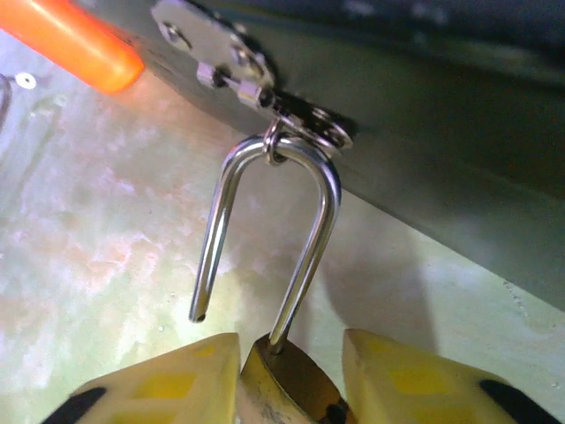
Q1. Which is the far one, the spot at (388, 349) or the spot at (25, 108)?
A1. spot at (25, 108)

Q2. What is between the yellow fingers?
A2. The body of the padlock is between the yellow fingers.

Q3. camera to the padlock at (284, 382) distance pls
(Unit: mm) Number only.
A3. 82

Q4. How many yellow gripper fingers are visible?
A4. Two

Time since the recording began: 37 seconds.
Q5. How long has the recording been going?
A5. The recording has been going for 37 seconds.

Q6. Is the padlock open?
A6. Yes, it is.

